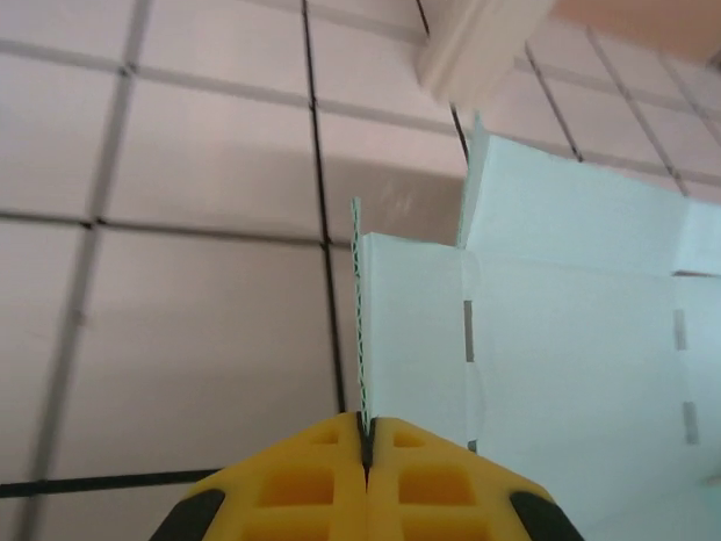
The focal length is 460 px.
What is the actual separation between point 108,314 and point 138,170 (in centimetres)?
7.3

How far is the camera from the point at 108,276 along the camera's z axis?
180 millimetres

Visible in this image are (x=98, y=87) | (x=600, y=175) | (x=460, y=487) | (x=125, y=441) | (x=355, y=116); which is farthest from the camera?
(x=355, y=116)

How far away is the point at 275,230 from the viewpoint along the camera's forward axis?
8.51 inches

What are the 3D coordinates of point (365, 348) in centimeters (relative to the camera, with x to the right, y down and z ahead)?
(0.1, 2.0, 12.0)

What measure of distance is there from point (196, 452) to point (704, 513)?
0.224m

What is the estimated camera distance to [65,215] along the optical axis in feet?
0.613

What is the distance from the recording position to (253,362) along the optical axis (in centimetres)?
18.0

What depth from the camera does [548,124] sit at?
0.345 meters

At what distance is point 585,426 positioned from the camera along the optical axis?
7.31 inches

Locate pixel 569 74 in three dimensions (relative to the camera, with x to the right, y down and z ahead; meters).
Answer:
(0.183, -0.172, 0.401)

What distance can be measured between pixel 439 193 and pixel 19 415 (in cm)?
21.7

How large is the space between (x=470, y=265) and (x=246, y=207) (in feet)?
0.370

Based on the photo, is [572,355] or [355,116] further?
[355,116]

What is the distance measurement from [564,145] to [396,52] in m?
0.141

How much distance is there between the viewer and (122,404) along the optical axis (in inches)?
6.22

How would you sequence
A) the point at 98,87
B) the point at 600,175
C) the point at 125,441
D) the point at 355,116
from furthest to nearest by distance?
the point at 355,116 > the point at 98,87 > the point at 600,175 > the point at 125,441

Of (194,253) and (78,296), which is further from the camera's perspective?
(194,253)

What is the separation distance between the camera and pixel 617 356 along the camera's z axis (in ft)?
0.653

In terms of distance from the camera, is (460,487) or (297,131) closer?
(460,487)

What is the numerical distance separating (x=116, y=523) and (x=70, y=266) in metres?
0.095

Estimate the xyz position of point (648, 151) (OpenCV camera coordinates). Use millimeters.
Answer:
(237, -98, 375)

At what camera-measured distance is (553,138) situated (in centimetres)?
33.7
